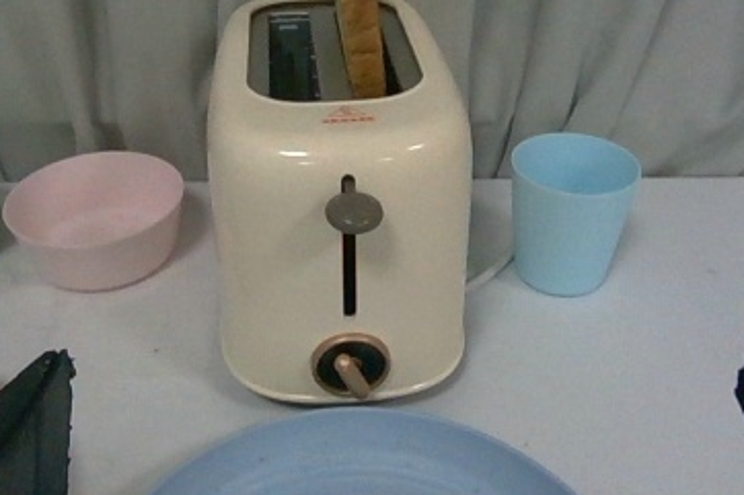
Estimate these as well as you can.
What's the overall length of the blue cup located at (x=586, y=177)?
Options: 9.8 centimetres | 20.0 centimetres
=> 9.8 centimetres
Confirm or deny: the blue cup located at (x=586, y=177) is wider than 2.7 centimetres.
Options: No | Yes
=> Yes
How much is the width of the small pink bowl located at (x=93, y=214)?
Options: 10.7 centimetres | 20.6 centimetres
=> 10.7 centimetres
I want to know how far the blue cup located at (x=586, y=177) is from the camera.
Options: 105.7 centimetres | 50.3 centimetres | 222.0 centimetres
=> 50.3 centimetres
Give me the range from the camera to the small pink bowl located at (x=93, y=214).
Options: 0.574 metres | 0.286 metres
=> 0.574 metres
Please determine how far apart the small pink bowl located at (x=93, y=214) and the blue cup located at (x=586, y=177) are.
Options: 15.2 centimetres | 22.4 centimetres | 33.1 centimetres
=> 33.1 centimetres
